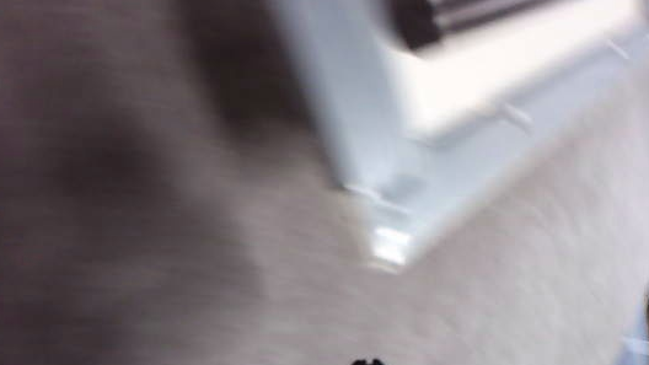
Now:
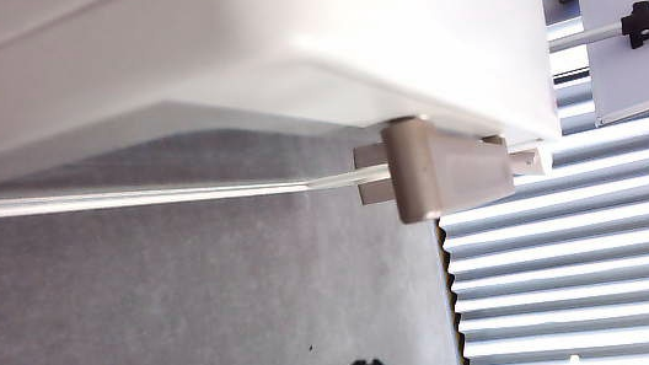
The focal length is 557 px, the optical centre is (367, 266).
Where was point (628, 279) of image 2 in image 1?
out of view
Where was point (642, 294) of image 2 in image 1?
out of view
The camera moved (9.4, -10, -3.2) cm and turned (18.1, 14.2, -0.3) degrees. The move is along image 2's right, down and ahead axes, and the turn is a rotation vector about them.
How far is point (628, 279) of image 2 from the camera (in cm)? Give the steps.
Match in image 1: out of view, so can't triangulate
Depth by eye ≈ 300.4 cm
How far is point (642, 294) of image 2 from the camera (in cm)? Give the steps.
Match in image 1: out of view, so can't triangulate
Depth by eye ≈ 299.0 cm
